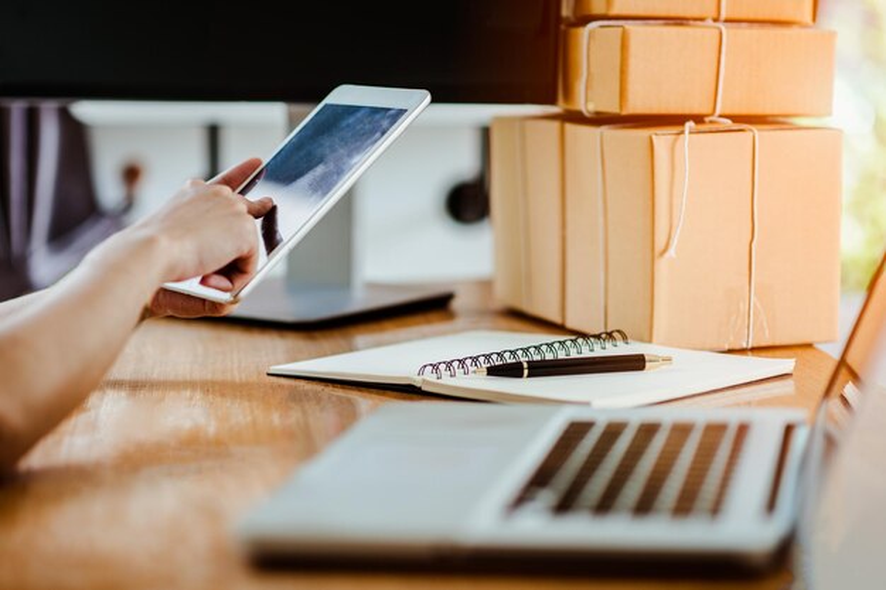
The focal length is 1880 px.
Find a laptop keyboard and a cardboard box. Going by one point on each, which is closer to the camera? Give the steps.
Laptop keyboard: at (637, 470), depth: about 88.4 cm
Cardboard box: at (647, 222), depth: about 119.2 cm
Compare the depths: 88.4 < 119.2
Closer to the camera: laptop keyboard
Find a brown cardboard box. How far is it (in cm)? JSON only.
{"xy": [695, 70], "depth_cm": 122.4}
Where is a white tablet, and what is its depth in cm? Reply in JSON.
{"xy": [319, 170], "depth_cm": 118.4}
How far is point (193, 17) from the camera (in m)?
1.317
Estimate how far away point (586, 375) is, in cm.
108.7
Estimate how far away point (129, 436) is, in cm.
100.3
